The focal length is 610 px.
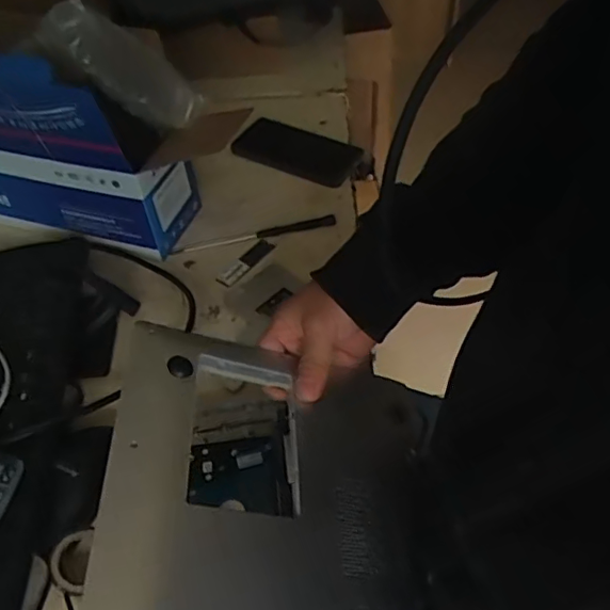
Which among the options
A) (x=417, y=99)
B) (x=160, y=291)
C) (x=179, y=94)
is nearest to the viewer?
(x=179, y=94)

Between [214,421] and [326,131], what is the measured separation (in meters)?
0.435

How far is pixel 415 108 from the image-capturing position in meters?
2.057

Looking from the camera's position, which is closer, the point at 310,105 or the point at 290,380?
the point at 290,380

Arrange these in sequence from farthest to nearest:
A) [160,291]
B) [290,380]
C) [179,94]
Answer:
[160,291] > [179,94] > [290,380]

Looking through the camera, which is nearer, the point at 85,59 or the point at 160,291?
the point at 85,59

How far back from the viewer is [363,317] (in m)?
0.474

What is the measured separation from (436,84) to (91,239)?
1.734 meters

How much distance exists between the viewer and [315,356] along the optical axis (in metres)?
0.443

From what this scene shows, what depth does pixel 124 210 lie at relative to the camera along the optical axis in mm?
593

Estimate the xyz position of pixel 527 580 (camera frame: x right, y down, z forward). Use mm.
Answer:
(82, 101, 223)

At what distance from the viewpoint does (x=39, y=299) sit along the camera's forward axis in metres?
0.570

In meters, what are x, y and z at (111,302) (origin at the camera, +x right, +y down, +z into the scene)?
(-0.188, -0.003, 0.591)

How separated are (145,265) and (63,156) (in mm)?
138

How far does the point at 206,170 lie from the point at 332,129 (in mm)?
190

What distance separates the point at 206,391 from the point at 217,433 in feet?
0.122

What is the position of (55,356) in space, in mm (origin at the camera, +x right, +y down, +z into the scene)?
(-220, 46, 537)

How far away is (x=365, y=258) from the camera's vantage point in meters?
0.468

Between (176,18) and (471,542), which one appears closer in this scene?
(471,542)

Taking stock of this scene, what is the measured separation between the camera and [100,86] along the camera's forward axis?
1.594 feet

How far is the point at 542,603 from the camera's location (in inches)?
8.53

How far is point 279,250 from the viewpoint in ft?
2.153

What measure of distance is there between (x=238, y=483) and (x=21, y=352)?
218 mm
